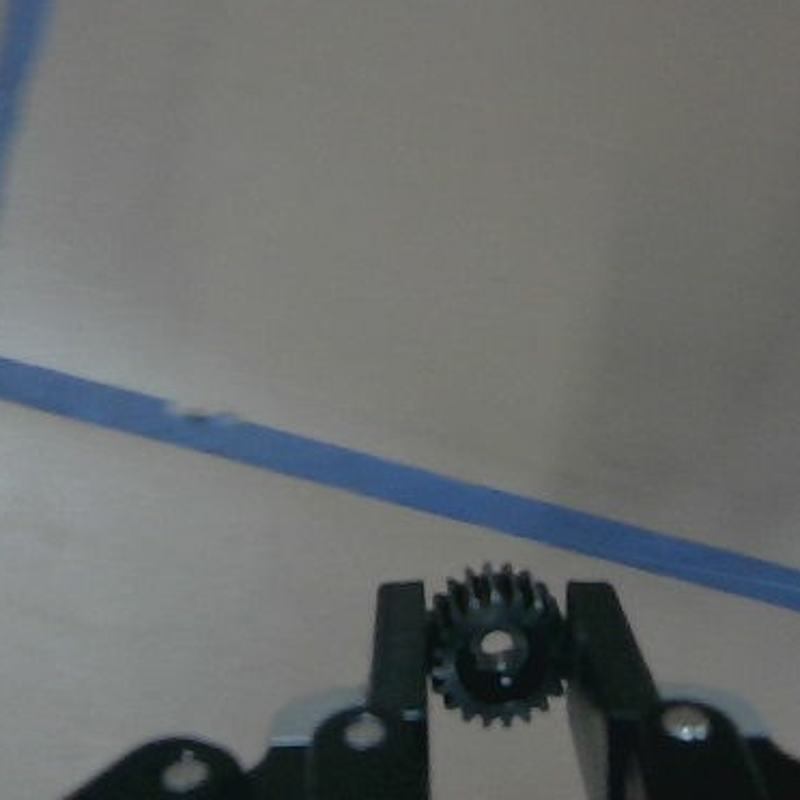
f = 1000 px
the depth at the small black toothed bearing gear? 14.1 cm
Let's figure out how wide the small black toothed bearing gear is. 1.9 cm
